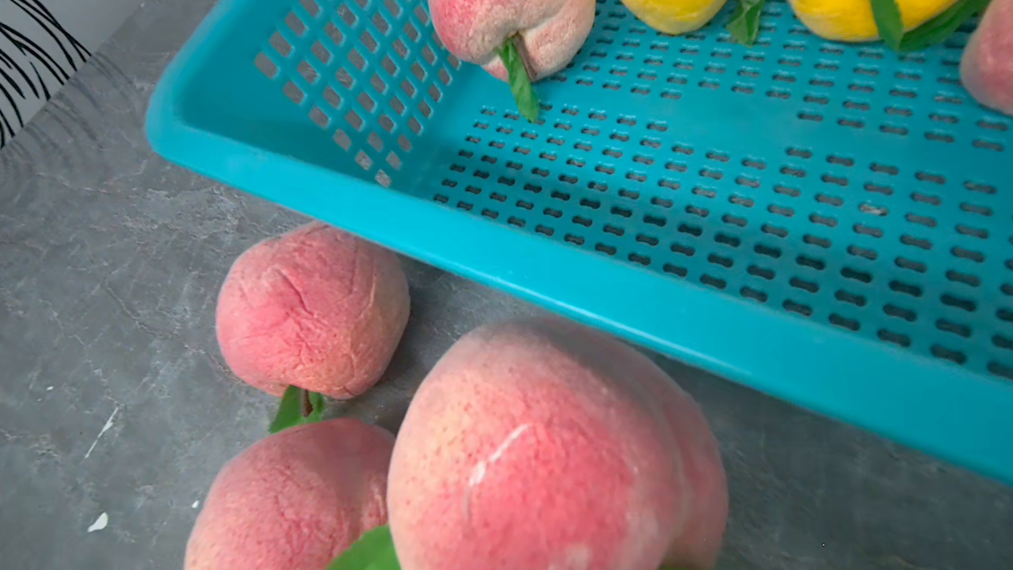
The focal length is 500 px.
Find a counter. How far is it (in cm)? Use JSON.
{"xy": [21, 369], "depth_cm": 30.1}
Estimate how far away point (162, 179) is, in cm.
33.9
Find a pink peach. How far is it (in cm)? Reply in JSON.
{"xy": [546, 510], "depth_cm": 8.4}
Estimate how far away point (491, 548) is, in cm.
8.5
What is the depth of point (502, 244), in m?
0.107
